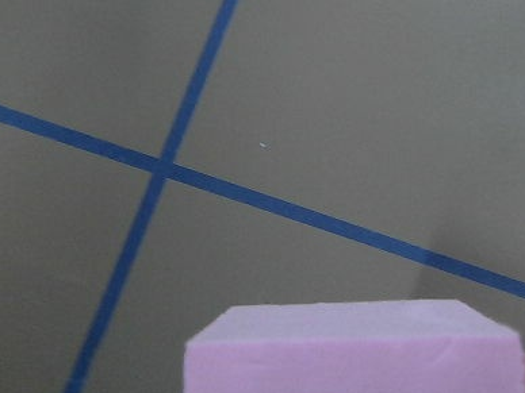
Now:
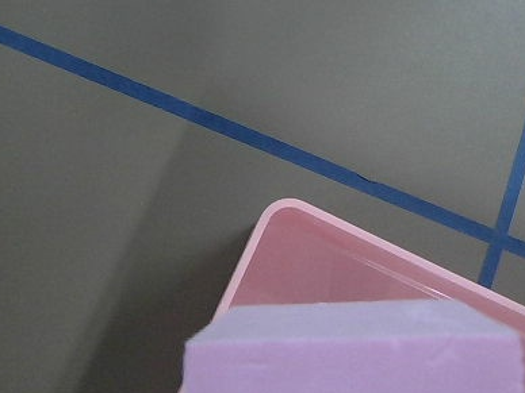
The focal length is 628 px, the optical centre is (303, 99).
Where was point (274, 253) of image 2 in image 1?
hidden
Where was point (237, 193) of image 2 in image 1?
hidden
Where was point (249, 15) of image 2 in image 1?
[464, 159]
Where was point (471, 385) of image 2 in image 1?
moved
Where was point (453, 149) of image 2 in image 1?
out of view
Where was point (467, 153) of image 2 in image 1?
out of view
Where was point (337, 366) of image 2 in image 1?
moved
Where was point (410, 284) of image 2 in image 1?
out of view
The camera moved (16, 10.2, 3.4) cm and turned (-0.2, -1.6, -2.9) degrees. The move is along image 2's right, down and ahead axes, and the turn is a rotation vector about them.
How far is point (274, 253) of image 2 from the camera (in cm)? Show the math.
In image 1: hidden, so can't triangulate
Depth ~ 38.3 cm
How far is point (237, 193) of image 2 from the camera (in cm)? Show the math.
In image 1: hidden, so can't triangulate
Depth ~ 39.0 cm
